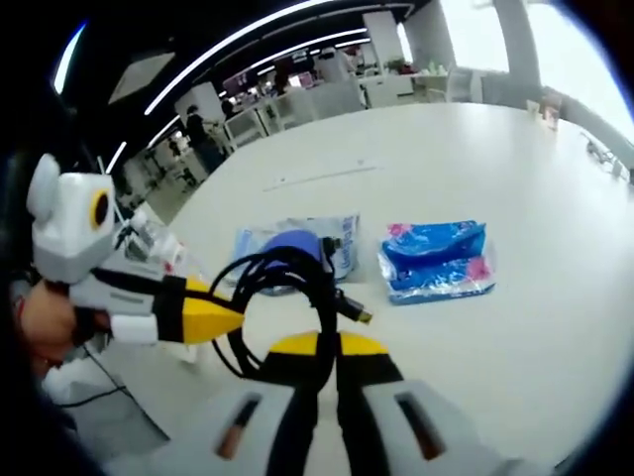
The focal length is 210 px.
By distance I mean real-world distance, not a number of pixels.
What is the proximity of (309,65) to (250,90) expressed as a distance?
110.9 centimetres

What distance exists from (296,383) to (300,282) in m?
0.094

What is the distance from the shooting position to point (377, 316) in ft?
0.687

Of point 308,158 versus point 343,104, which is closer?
point 308,158

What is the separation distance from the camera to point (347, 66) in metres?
1.874

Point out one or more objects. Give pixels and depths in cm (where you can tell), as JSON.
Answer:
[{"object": "blue wrapped packet", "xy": [436, 260], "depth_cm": 21.4}, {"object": "clear plastic bottle", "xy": [158, 238]}, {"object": "person", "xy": [193, 129]}, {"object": "long thin strip", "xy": [317, 178], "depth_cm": 45.5}, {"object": "table", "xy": [475, 159], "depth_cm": 34.5}, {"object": "cable", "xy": [325, 307]}]

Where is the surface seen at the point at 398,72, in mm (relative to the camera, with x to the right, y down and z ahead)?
(1097, -2559, 2234)

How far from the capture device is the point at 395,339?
0.611 feet

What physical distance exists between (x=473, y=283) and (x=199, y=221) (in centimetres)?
64.4

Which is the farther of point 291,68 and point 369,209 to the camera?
point 291,68

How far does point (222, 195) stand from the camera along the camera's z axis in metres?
0.593

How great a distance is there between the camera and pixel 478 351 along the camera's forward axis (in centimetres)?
14.3

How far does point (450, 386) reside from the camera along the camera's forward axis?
0.436ft

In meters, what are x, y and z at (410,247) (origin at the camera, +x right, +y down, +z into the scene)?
(0.096, 0.007, 0.223)

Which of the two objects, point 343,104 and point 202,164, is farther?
point 202,164

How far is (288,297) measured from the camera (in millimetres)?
261

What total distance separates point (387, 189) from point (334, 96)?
42.33 inches

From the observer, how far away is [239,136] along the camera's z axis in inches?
96.20
